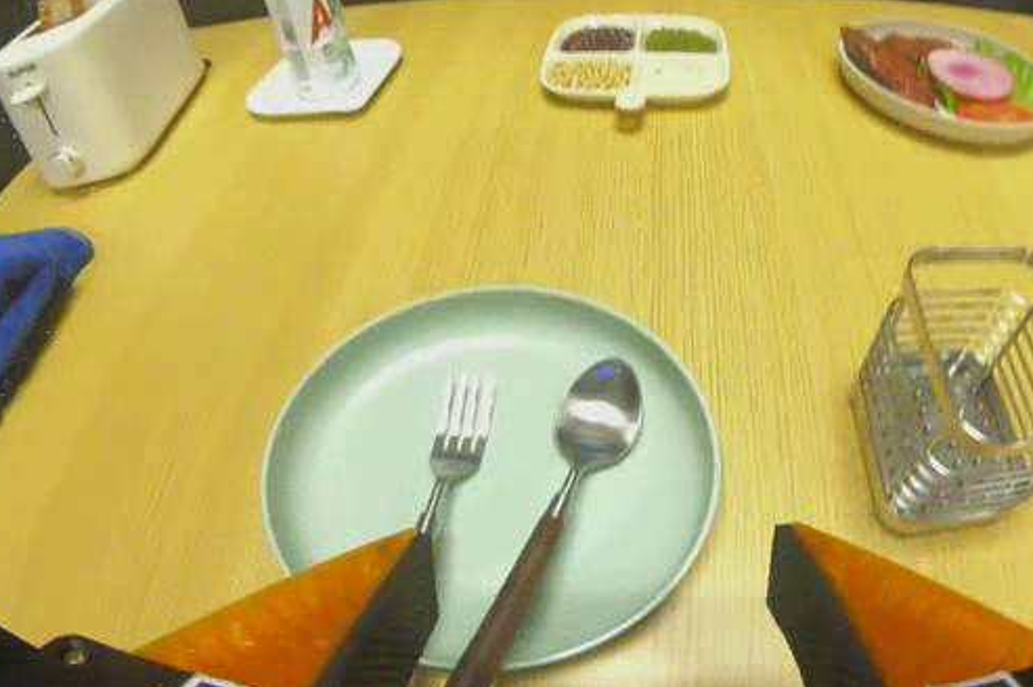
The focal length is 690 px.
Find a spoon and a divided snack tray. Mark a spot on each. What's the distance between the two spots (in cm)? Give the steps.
Spoon: pixel (564, 493), depth: about 27.2 cm
Divided snack tray: pixel (633, 59), depth: about 54.5 cm
Difference in the image plane: about 31.1 cm
Depth difference = 54.5 - 27.2 = 27.3 cm
Total distance = sqrt(difference in the image plane^2 + depth difference^2) = sqrt(31.1^2 + 27.3^2) = 41.4 cm
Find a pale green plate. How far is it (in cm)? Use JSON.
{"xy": [353, 474], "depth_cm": 28.7}
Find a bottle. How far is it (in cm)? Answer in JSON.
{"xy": [304, 7], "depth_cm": 49.7}
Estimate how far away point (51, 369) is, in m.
0.350
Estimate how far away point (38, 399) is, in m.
0.331
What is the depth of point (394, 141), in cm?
51.0
